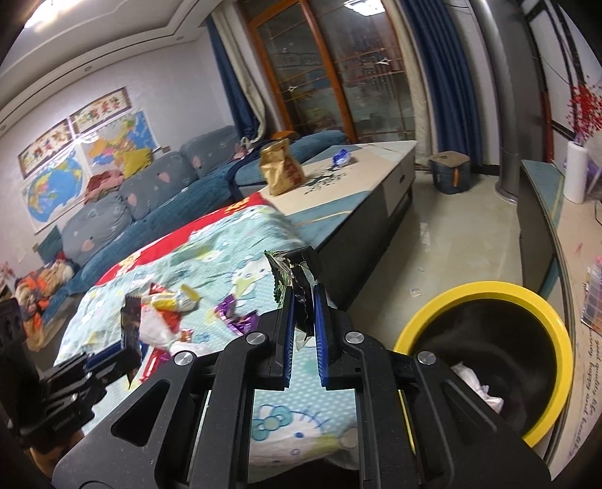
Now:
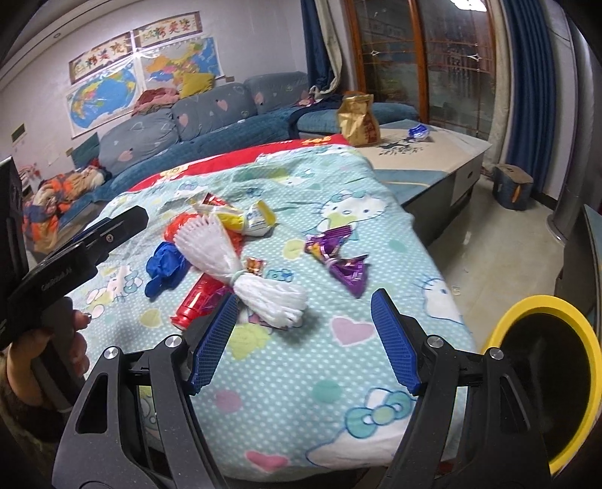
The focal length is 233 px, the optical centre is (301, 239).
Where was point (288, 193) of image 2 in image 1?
[206, 269]
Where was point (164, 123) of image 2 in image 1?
[116, 206]
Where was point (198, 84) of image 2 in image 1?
[138, 160]
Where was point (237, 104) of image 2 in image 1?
[178, 172]
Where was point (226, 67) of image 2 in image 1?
[161, 138]
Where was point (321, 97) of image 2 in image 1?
[252, 146]
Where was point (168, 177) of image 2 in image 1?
[126, 267]
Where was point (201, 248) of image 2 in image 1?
[145, 330]
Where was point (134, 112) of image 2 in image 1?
[86, 200]
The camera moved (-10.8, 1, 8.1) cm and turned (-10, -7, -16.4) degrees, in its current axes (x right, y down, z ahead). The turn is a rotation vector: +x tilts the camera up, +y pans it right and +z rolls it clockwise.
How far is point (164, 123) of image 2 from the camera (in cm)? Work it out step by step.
Same point in image 1: (116, 206)
Lens distortion: too large to triangulate
Depth ≈ 198.6 cm
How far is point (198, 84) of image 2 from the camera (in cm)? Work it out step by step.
Same point in image 1: (138, 160)
Lens distortion: too large to triangulate
Depth ≈ 216.2 cm
